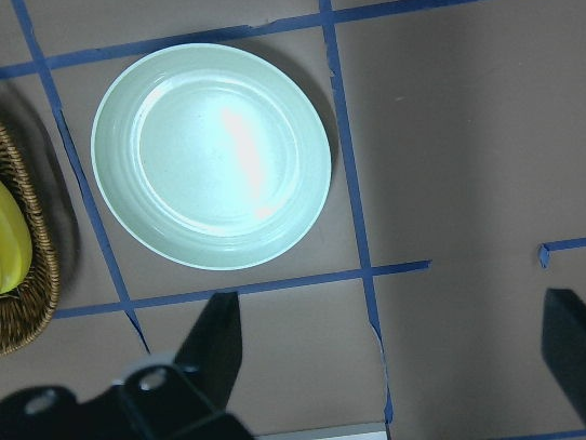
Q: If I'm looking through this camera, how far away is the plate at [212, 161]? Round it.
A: ~17 in
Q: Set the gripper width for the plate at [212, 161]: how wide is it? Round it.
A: ~8 in
